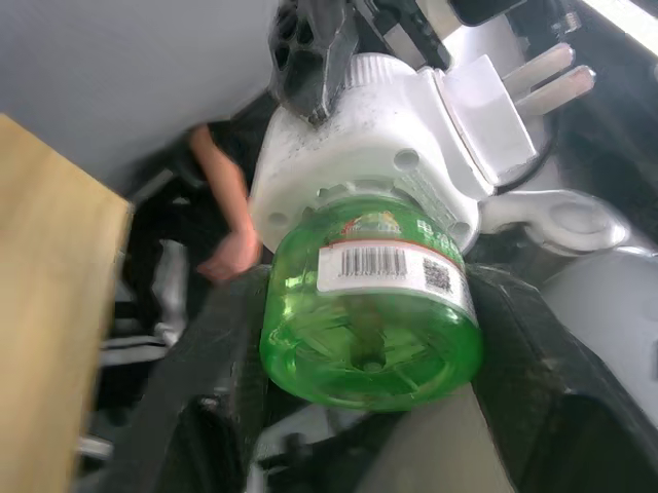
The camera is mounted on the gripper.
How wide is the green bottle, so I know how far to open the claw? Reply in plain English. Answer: A gripper closing on the green bottle needs an opening of about 0.04m.
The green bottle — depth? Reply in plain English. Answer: The green bottle sits 0.07m from the camera.
